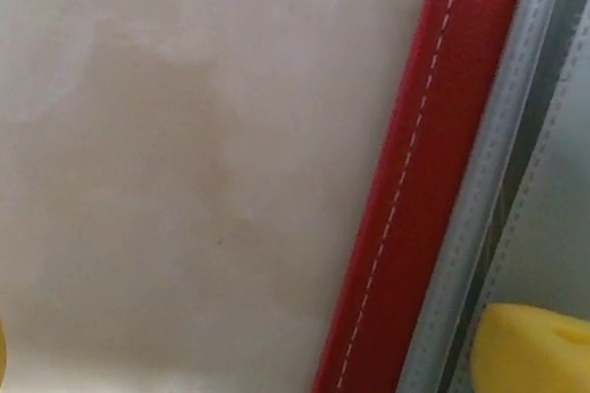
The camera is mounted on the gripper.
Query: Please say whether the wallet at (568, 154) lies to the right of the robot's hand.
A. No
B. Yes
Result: B.
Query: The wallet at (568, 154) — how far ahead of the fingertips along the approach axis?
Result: 8 millimeters
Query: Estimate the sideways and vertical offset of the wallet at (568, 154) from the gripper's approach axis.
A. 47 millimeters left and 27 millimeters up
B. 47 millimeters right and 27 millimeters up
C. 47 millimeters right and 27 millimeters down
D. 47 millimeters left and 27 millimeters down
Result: B.
